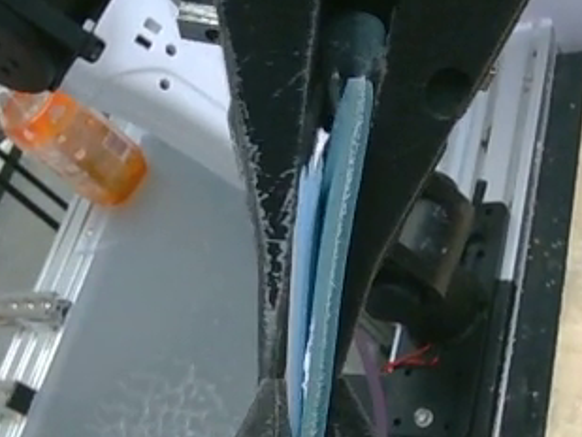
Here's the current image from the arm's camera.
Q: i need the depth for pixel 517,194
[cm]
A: 60.1 cm.
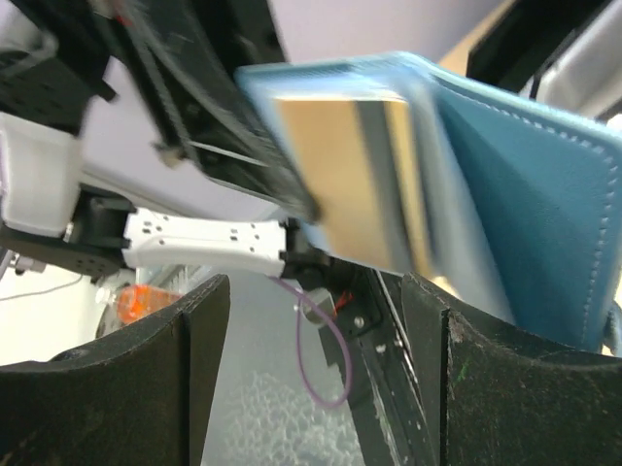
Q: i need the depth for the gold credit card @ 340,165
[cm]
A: 14.6 cm.
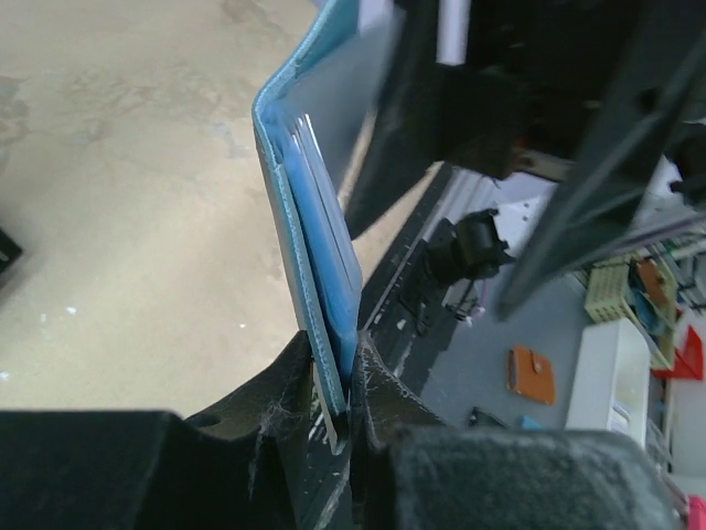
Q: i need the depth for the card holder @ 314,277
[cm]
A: 10.3 cm.
